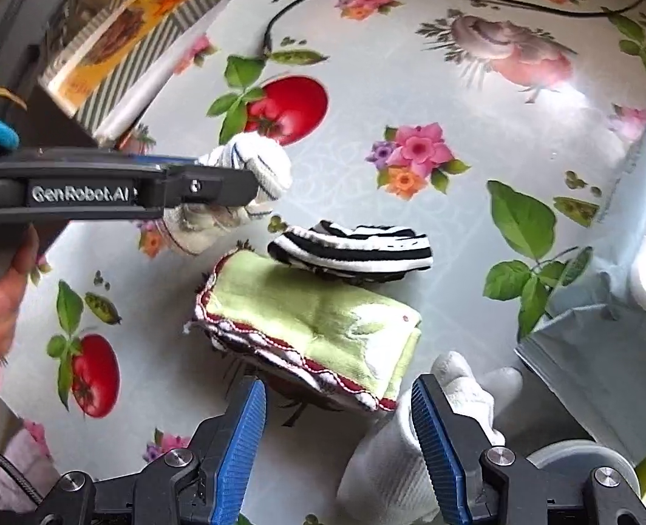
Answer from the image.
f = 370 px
Taking depth into account, pixel column 88, row 383 and pixel column 258, row 266 are 19.1 cm apart.
Pixel column 88, row 383 sits 24.8 cm from the camera.
Straight-line distance, pixel column 507, row 499 to pixel column 158, row 51: 45.7 cm.
The nearer to the camera, of pixel column 507, row 499 and pixel column 158, row 51, is pixel column 507, row 499.
